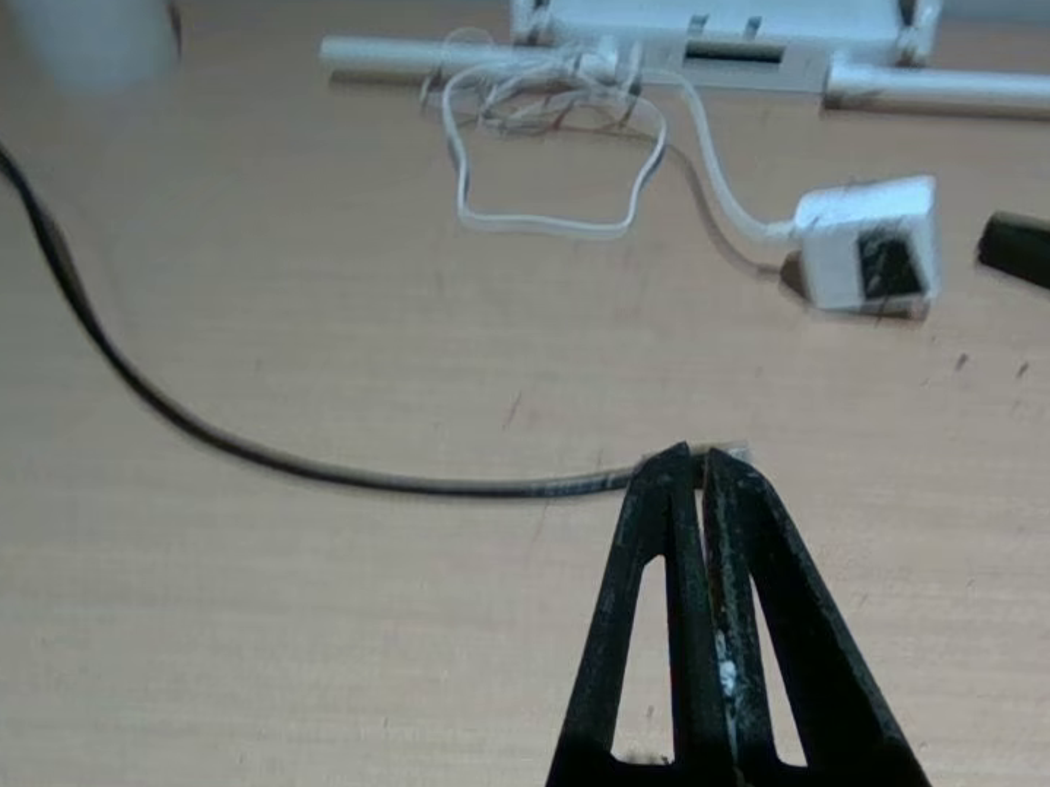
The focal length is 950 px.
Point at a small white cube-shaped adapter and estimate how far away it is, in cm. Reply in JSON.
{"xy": [865, 224], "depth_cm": 39.6}
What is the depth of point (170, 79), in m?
0.541
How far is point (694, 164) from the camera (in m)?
0.491
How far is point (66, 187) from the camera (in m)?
0.474
